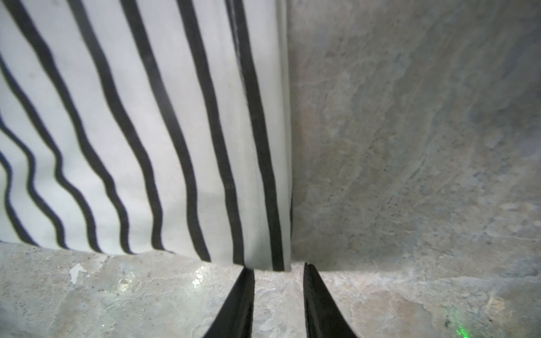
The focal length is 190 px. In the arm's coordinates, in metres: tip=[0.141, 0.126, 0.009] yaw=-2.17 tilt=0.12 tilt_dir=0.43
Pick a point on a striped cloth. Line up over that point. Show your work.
Striped cloth: at (145, 140)
Going straight down, the gripper lands at: (275, 267)
Error right in the picture ≈ -0.050 m
Error up in the picture ≈ 0.064 m
Picture right, in the arm's axes = (cos(yaw), sin(yaw)) = (cos(-2.17), sin(-2.17)) = (-0.564, -0.826)
Picture up, in the arm's axes = (-sin(yaw), cos(yaw)) = (0.826, -0.564)
Move = error right × picture right + error up × picture up = -0.050 × (-0.564, -0.826) + 0.064 × (0.826, -0.564) = (0.081, 0.005) m
Goal = tip + move = (0.141, 0.126) + (0.081, 0.005) = (0.222, 0.131) m
Length of the move = √(0.081² + 0.005²) = 0.081 m
Already lined up (within 0.02 m)? 0.081 ≥ 0.02, so no
